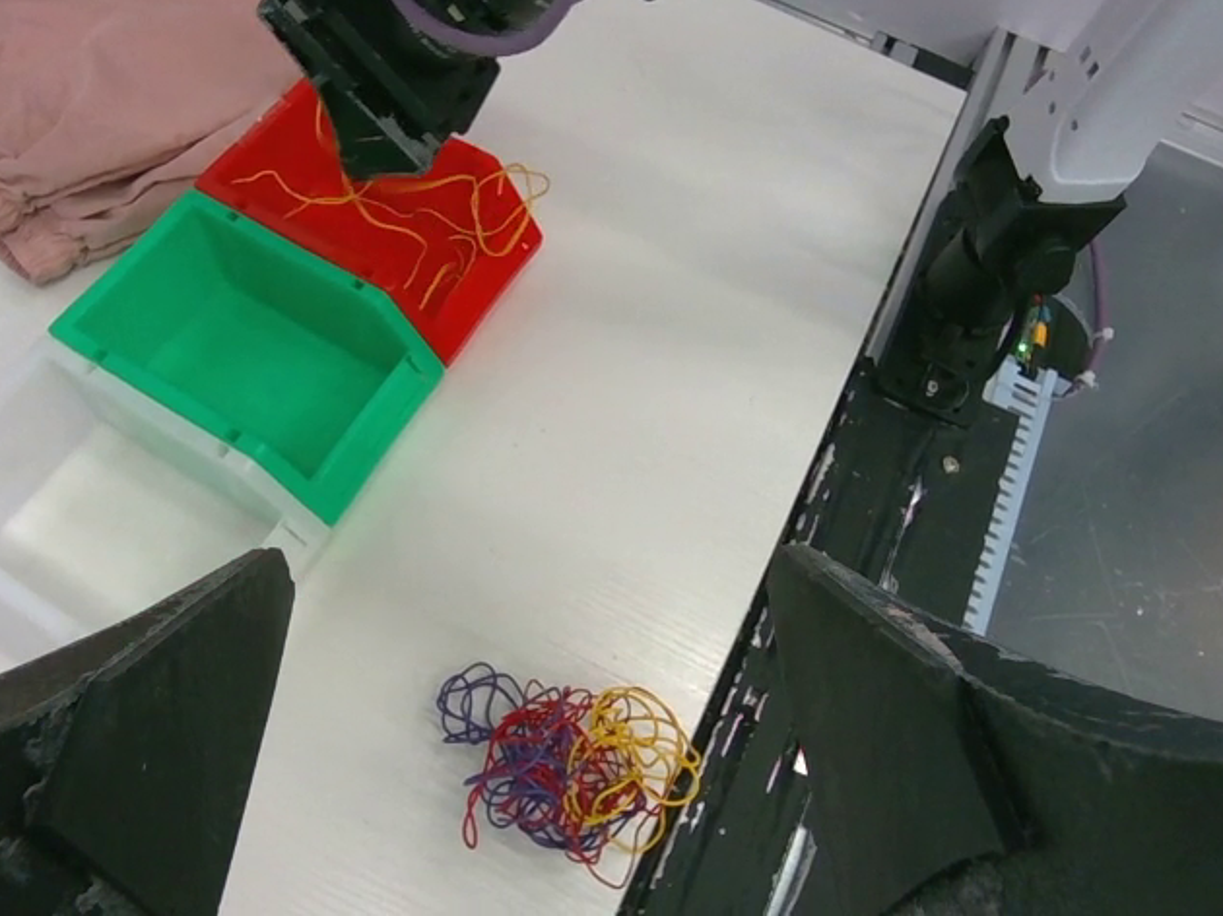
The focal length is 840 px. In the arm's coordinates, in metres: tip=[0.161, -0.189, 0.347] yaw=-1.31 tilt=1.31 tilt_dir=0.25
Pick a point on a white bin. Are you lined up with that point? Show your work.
White bin: pixel (76, 499)
Where the gripper would land if lowered straight down: (503, 736)
Offset right in the picture ≈ -0.253 m
Offset up in the picture ≈ 0.134 m
Picture right, in the arm's axes = (cos(yaw), sin(yaw)) = (cos(-1.31), sin(-1.31)) = (0.258, -0.966)
Picture up, in the arm's axes = (-sin(yaw), cos(yaw)) = (0.966, 0.258)
Move = offset right × picture right + offset up × picture up = -0.253 × (0.258, -0.966) + 0.134 × (0.966, 0.258) = (0.064, 0.279) m
Target = tip + move = (0.161, -0.189) + (0.064, 0.279) = (0.225, 0.090) m
Length of the move = √(0.064² + 0.279²) = 0.286 m
Lined up (within 0.02 m)? 0.286 ≥ 0.02, so no
